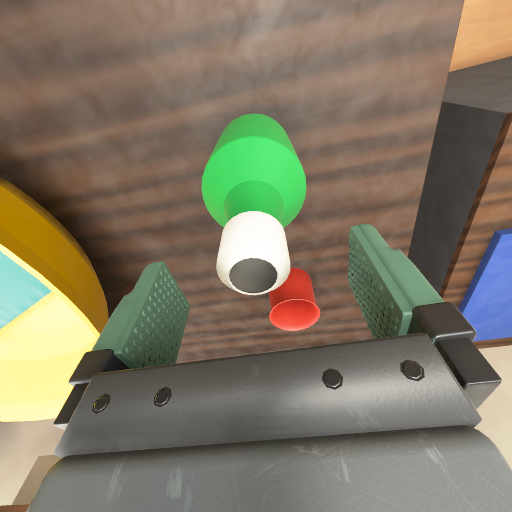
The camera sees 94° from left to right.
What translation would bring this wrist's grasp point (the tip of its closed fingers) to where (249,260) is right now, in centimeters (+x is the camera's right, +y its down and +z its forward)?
(-0.6, -0.5, 2.7)

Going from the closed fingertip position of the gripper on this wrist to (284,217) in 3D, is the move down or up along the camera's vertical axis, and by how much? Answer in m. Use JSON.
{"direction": "up", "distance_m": 0.039}

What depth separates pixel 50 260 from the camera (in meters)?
0.301

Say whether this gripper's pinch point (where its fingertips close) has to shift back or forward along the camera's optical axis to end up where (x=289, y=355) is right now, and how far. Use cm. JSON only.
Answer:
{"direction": "back", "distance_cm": 6.8}

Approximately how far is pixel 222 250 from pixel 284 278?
0.037 meters

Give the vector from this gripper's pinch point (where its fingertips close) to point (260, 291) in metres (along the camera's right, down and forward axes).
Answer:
(0.001, 0.012, 0.005)

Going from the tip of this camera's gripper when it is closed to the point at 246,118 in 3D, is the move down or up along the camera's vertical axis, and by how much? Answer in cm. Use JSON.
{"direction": "up", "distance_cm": 14.8}

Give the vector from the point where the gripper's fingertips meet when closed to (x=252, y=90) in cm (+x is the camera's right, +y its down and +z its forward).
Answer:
(-0.6, -21.1, 16.1)

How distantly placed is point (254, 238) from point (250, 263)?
0.149 feet

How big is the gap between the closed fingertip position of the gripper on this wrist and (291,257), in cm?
33.0

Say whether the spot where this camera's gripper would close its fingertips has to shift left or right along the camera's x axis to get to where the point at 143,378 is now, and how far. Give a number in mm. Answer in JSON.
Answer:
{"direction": "left", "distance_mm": 34}

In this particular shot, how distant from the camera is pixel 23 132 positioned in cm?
32.0

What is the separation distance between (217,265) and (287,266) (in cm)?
3.7

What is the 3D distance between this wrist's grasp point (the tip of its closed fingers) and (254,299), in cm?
40.7

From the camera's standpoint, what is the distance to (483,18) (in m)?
0.782

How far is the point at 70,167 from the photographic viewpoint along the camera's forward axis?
0.349 meters

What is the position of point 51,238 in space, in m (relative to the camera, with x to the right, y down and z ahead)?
(-0.283, -0.024, 0.330)

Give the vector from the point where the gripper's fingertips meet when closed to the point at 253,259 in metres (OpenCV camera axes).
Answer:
(-0.004, -0.006, 0.027)

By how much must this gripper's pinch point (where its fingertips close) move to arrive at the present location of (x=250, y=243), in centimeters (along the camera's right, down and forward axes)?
(-0.5, -1.4, -1.5)

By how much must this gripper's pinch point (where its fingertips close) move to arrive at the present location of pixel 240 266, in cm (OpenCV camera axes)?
(-1.2, -0.2, 2.3)
